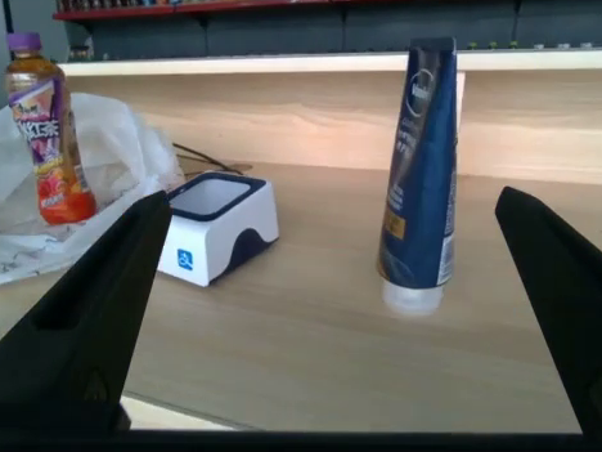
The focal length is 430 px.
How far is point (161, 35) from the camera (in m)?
2.188
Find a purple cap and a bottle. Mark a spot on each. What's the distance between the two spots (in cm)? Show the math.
Purple cap: at (26, 40), depth ≈ 47.1 cm
Bottle: at (34, 76), depth ≈ 47.1 cm
Offset across the image ≈ 4.1 cm
Depth offset = 47.1 - 47.1 = 0.0 cm
Total distance = √(offset across the image² + depth offset²) = √(4.1² + 0.0²) = 4.1 cm
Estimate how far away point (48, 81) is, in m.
0.477
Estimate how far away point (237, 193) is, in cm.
41.6
